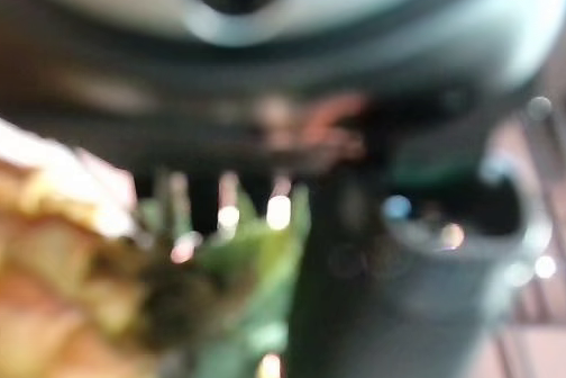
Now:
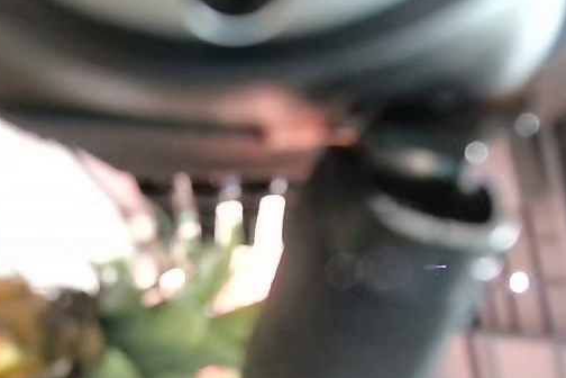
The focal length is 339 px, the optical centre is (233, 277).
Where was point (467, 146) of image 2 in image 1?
on the gripper
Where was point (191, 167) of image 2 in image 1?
on the gripper
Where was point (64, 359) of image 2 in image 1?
moved
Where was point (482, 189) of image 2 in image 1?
on the gripper
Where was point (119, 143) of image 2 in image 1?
on the gripper
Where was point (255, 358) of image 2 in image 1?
on the gripper
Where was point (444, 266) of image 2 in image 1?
on the gripper
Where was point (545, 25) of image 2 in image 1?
on the gripper
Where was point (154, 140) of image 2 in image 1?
on the gripper
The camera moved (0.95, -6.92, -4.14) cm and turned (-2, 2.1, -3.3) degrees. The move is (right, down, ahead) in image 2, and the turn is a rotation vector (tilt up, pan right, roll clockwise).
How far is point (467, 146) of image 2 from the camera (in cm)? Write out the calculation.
In image 1: it moves with the camera, so can't triangulate
Depth ≈ 5.2 cm
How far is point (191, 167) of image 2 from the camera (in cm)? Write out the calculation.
In image 1: it moves with the camera, so can't triangulate
Depth ≈ 7.3 cm
